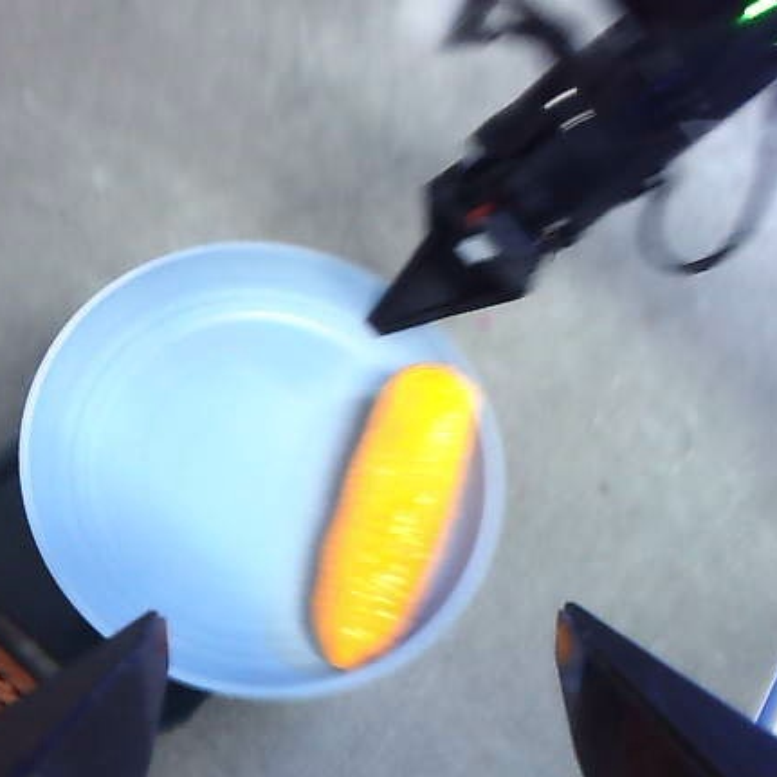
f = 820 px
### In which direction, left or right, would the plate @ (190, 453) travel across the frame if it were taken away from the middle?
left

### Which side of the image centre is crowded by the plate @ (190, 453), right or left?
left

